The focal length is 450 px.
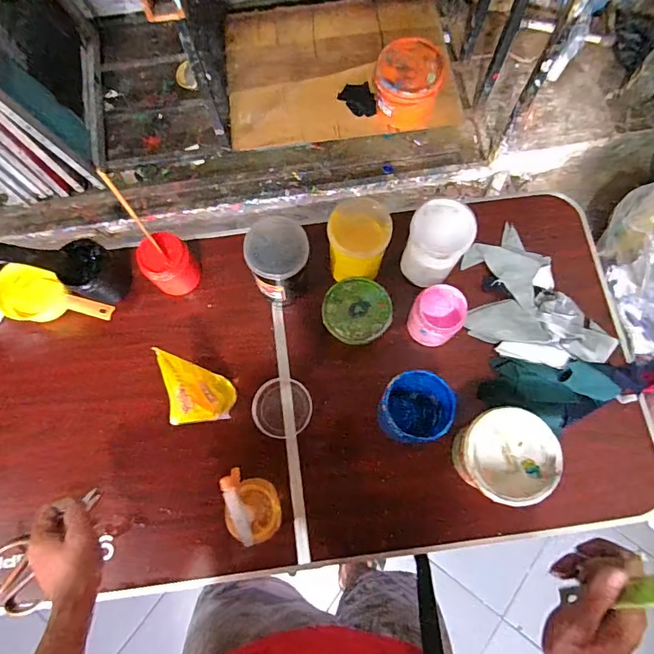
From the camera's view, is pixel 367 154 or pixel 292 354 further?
pixel 367 154

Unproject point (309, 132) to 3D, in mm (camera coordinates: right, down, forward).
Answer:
(-65, -707, 1621)

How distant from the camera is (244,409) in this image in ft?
2.582

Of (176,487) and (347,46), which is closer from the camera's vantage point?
(176,487)

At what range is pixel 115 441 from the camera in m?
0.767

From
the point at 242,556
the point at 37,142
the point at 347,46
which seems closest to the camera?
the point at 242,556

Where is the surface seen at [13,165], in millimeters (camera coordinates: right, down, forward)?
(-987, -511, 1413)

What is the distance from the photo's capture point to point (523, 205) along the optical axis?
893 millimetres

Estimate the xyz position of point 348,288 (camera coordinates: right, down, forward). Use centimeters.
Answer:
(3.7, -6.5, 75.0)

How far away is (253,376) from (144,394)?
0.196 metres

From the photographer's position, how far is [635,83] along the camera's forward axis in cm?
148.5

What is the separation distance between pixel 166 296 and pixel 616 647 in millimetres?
773

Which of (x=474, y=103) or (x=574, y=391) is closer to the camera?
(x=574, y=391)

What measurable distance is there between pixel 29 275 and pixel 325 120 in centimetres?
118.1

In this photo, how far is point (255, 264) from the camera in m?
0.685

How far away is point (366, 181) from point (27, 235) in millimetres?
1156

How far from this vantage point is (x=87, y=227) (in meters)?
1.569

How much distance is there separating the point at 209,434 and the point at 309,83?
1407 millimetres

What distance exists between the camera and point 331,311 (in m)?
0.749

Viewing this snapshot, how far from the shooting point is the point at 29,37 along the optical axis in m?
1.464

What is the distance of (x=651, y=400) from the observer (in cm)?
122.2

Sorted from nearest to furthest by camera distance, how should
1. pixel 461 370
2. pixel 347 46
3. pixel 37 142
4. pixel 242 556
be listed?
pixel 242 556 → pixel 461 370 → pixel 37 142 → pixel 347 46

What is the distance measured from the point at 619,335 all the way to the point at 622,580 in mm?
517
